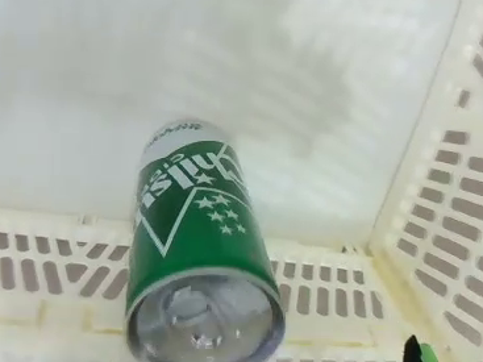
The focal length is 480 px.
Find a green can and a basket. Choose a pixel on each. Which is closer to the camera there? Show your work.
Green can: at (199, 267), depth ≈ 14.5 cm
Basket: at (26, 69), depth ≈ 21.2 cm
Depths: 14.5 < 21.2
Answer: green can
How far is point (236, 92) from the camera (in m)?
0.239
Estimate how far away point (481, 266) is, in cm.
20.9
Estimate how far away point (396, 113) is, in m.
0.258
